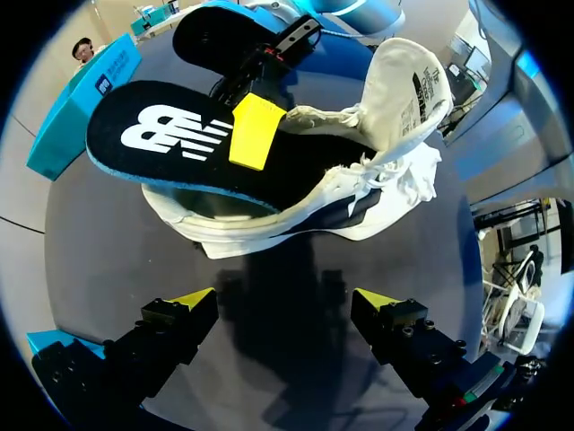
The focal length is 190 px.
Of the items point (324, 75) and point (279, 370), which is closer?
point (279, 370)

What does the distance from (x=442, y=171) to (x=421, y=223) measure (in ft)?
0.379

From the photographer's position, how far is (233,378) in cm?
15.7

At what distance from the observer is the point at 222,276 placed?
0.185 m

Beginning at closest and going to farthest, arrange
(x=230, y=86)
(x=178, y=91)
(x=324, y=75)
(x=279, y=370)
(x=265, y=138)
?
(x=178, y=91), (x=265, y=138), (x=230, y=86), (x=279, y=370), (x=324, y=75)

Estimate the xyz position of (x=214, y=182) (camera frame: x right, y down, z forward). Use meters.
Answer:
(-0.034, -0.018, 0.085)

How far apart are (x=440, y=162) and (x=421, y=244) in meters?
0.157

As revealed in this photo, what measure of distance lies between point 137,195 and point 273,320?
236 mm

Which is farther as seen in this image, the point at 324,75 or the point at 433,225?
the point at 324,75

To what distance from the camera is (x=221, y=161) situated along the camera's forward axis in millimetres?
87

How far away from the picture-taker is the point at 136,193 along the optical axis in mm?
202

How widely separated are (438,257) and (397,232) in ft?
0.271

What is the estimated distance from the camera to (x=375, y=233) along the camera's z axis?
0.187m

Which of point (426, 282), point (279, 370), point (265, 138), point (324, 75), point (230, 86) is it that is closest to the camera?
point (265, 138)

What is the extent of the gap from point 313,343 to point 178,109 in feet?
0.737

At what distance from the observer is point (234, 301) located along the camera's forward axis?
18.0 cm

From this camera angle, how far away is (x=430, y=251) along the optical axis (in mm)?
196

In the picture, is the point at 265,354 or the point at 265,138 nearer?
the point at 265,138

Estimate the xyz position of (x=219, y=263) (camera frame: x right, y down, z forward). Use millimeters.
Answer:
(-70, 46, 188)

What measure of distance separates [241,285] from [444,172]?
13.50 inches

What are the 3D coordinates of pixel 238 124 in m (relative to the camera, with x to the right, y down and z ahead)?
(-0.024, -0.049, 0.086)

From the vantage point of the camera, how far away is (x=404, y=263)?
0.192m

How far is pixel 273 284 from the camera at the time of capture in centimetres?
18.5
